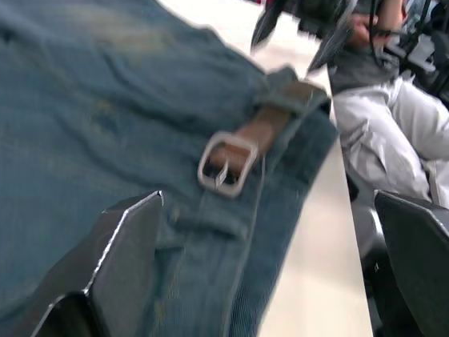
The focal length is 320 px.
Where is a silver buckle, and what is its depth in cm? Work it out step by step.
Position in the image: (230, 190)
Edges: (215, 191), (237, 137)
Size in the image = √((237 − 215)² + (191 − 137)²) = 58 px
Physical size ≈ 4.9 cm
Depth = focal length × physical size / size in the image = 320 × 4.9 / 58 = 27.0 cm
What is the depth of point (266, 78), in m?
0.401
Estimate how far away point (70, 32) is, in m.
0.373
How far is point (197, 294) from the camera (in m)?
0.186
